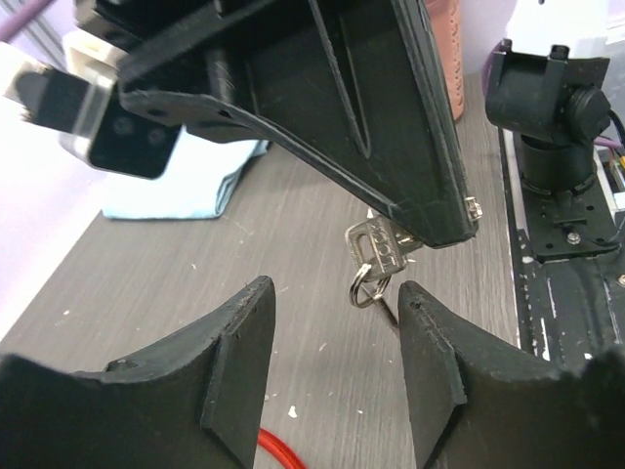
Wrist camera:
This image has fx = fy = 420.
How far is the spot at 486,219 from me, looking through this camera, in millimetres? Approximately 424mm.
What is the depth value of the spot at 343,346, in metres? 0.394m, roughly.
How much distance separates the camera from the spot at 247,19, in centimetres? I'd say 12.2cm.
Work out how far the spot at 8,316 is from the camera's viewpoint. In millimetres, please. Approximately 674mm.
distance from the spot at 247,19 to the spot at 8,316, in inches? The distance is about 28.9in.
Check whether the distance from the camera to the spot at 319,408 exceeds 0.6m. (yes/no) no
